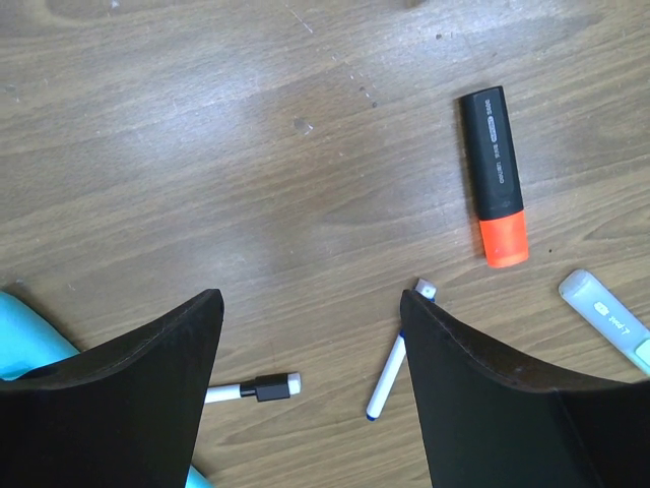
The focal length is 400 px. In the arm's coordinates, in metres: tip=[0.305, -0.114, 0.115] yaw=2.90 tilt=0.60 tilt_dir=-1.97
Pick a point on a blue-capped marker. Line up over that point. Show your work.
Blue-capped marker: pixel (378, 402)
Spot straight below the gripper: (299, 234)
Error right in the image ~ 0.053 m
Error up in the image ~ -0.122 m
Image right, in the arm's axes = (cos(yaw), sin(yaw)) = (cos(2.90), sin(2.90)) = (-0.971, 0.239)
Image up, in the arm's axes = (-sin(yaw), cos(yaw)) = (-0.239, -0.971)
Move = error right * image right + error up * image up = 0.053 * (-0.971, 0.239) + (-0.122) * (-0.239, -0.971) = (-0.022, 0.131) m
New position = tip + move = (0.305, -0.114) + (-0.022, 0.131) = (0.283, 0.017) m
Distance to move = sqrt((-0.022)**2 + 0.131**2) = 0.133 m
Lined up to begin with (within 0.02 m)? 0.133 >= 0.02, so no
